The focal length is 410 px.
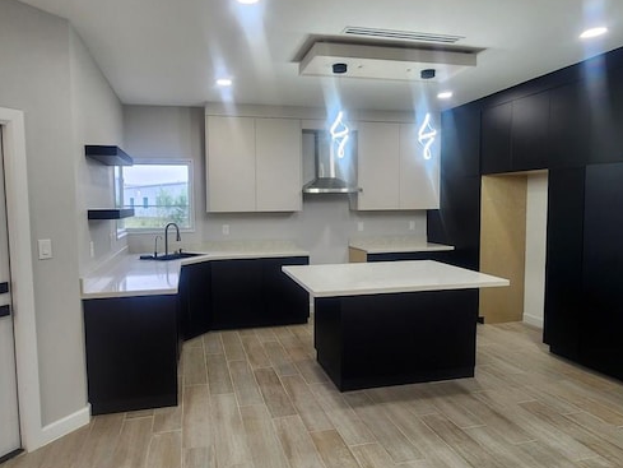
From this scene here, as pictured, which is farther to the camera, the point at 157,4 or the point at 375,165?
the point at 375,165

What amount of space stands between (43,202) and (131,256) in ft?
6.94

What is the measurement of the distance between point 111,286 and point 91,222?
0.58 metres

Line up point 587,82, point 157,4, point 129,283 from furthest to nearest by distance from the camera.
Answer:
point 587,82
point 129,283
point 157,4

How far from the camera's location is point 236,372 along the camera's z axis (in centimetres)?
347

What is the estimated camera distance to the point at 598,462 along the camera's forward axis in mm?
2380

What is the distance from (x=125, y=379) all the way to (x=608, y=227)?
3.79 m

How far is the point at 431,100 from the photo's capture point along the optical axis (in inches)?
189

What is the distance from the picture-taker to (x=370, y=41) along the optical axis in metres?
2.97

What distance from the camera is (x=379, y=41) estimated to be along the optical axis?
297 centimetres

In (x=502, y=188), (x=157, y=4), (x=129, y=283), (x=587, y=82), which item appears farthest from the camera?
(x=502, y=188)

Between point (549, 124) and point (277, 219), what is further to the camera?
point (277, 219)

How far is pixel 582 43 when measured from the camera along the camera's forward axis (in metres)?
3.13

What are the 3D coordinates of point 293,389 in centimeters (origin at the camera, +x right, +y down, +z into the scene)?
(-14, 121, 319)

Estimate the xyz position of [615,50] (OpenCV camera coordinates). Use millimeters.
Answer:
(2289, -1387, 3261)

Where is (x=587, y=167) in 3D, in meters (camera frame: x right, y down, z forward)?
(2.26, -0.55, 3.54)

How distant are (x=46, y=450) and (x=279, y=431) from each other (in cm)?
139

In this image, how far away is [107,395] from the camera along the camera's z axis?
2728mm

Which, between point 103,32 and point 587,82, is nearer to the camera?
point 103,32

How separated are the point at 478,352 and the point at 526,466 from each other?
1.76 metres

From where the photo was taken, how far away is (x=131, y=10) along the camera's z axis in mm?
2340

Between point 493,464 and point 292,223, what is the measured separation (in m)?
3.49

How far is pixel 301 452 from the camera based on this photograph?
7.86ft
